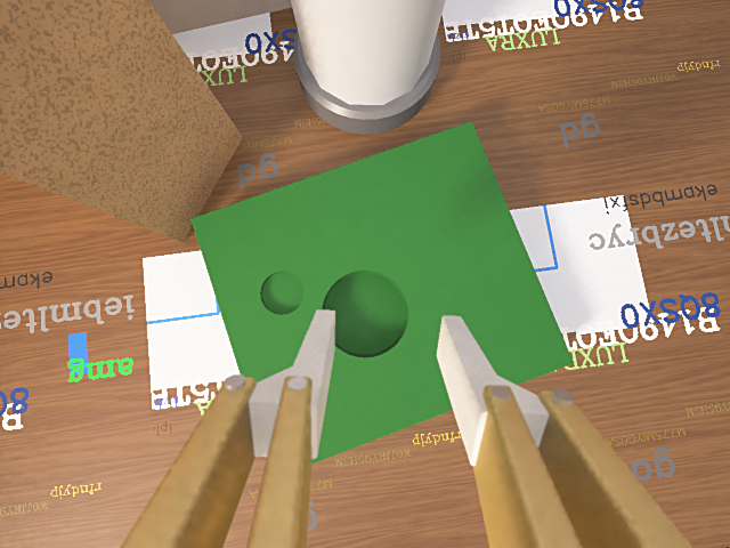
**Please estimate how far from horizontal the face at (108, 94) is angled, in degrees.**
90°.

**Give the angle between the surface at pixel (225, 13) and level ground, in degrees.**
90°.

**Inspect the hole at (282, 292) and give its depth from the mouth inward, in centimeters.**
0.4 cm.

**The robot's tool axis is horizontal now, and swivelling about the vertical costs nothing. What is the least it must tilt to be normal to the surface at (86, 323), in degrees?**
90°.

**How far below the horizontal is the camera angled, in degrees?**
84°.

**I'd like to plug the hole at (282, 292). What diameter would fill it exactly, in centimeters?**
2.4 cm.

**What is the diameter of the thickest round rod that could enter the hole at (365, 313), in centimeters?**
4.7 cm.

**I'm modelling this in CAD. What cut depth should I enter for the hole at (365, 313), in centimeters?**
1.3 cm.

